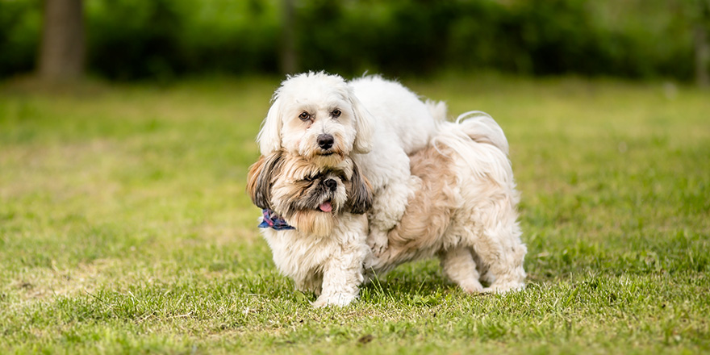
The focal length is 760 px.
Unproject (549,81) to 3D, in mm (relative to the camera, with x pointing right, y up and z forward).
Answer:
(5380, 2662, 20969)

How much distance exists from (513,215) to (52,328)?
304 cm

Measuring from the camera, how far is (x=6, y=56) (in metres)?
18.8

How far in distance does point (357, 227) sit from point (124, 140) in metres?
8.33

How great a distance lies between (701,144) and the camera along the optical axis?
1051 centimetres

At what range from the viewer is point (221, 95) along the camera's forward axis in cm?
1786

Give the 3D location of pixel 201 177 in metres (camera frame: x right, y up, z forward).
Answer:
(-2.01, 0.01, 9.95)

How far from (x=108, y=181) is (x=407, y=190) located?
19.9ft

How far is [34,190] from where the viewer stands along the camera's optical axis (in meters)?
9.33

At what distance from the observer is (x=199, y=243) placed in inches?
279

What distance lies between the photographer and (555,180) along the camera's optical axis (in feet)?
29.3

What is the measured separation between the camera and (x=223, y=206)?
8.54 meters

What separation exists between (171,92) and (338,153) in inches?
571

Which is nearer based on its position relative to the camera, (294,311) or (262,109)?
(294,311)

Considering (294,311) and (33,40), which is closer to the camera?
(294,311)

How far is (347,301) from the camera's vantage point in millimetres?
4746

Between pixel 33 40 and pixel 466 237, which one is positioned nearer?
pixel 466 237

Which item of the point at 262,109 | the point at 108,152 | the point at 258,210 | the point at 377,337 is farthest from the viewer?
the point at 262,109

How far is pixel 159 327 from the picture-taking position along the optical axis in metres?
4.43

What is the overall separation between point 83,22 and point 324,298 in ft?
45.2

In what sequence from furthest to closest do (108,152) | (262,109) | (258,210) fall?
1. (262,109)
2. (108,152)
3. (258,210)

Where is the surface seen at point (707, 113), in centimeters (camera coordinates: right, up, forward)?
(697, 127, 1499)

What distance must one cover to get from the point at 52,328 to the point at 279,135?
176 cm
